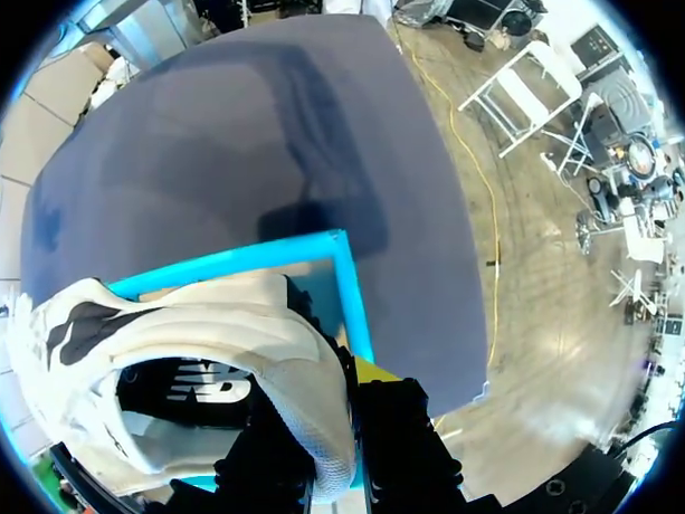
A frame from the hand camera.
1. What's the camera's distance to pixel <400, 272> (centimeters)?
34.5 cm from the camera.
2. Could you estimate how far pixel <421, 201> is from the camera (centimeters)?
35.6 cm or so.
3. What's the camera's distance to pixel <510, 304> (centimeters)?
It's roughly 119.2 cm from the lens.
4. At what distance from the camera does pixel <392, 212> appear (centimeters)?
About 35.1 cm.
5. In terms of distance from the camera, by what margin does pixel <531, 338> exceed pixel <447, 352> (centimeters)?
Looks like 85.3 cm.
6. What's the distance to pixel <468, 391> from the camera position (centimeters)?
Close to 34.4 cm.
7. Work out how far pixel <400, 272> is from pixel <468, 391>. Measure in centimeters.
I get 27.3 cm.
